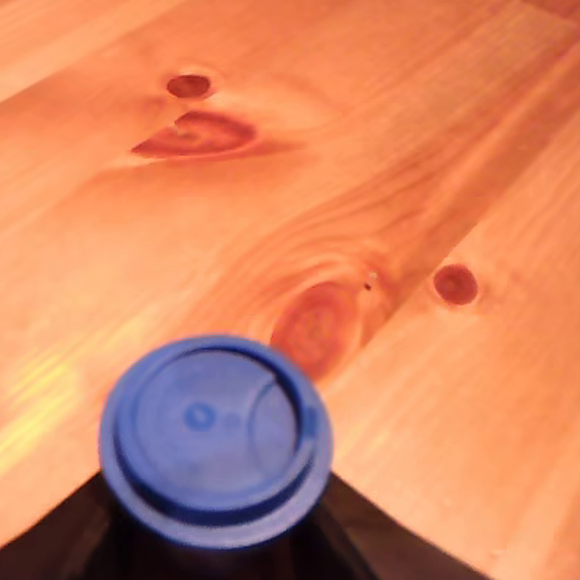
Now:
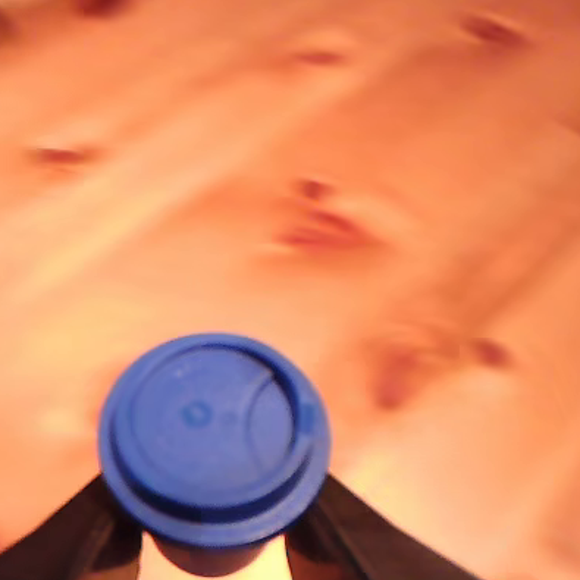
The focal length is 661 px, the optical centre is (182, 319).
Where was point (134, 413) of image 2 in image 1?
moved
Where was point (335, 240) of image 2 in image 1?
[222, 147]
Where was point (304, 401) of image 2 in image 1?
moved
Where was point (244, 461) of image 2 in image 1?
moved
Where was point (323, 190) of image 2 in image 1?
[202, 85]
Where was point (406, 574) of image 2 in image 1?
on the gripper
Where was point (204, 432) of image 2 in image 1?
moved
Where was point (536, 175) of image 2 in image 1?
[487, 55]
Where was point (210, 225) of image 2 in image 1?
[39, 137]
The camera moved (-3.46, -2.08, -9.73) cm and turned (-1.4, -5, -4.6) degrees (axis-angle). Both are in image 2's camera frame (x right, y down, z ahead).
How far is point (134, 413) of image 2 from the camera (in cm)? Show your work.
Match in image 1: it moved, so can't triangulate
Depth ~ 10.1 cm
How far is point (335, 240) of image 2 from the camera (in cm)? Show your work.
Match in image 1: (222, 147)
Lens distortion: small
Corrected for the turn = (222, 147) rotated by (1.4, 5, 4.6) degrees = (295, 134)
Parallax in y = 134 - 240 = -106 px
Pixels from centre = 134 - 319 = -185 px
Depth = (focal length * move down - pixels from centre * move ahead) / parallax = (661 * (-2.08) - (-185) * (-9.73)) / (-106) = (-1374.88 - 1800.05) / (-106) = -3174.93 / (-106) = 30.0 cm
